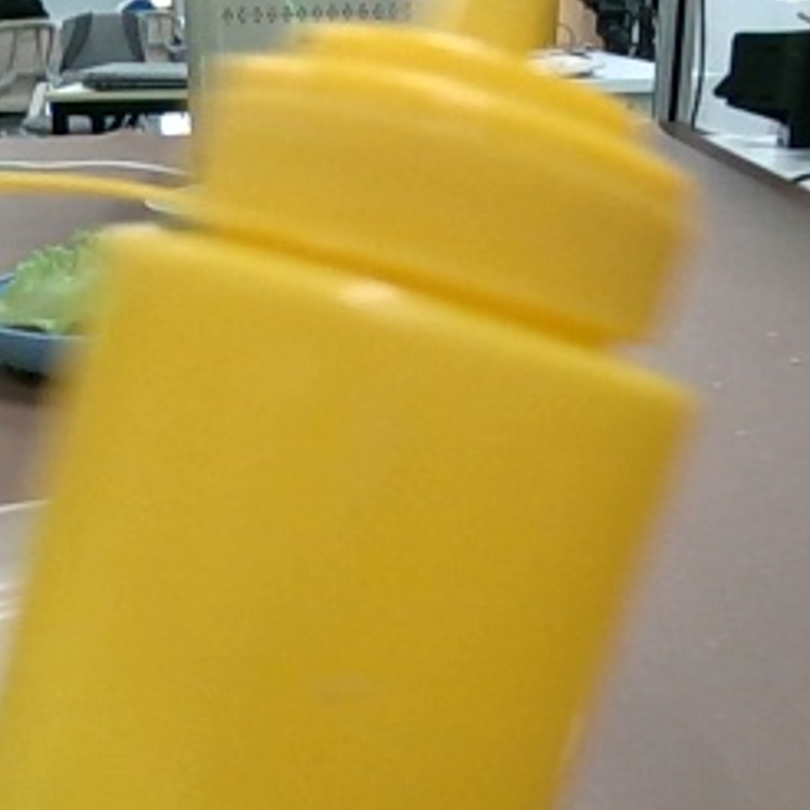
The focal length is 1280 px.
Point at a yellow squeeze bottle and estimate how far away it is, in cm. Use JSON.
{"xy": [360, 462], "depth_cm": 9.1}
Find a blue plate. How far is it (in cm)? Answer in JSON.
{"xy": [31, 353], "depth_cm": 55.5}
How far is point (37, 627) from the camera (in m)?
0.10
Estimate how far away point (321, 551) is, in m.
0.09
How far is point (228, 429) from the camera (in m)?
0.09
